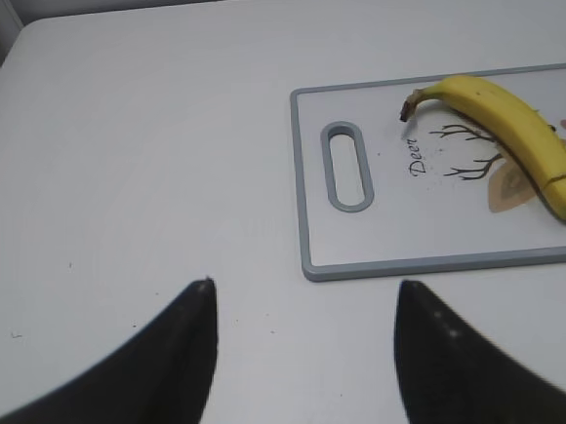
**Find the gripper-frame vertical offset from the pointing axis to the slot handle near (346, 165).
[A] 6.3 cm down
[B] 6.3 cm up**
[A]

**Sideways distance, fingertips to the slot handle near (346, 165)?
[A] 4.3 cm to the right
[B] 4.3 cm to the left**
[A]

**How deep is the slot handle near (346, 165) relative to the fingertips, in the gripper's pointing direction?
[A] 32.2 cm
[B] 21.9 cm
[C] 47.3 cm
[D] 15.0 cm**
[A]

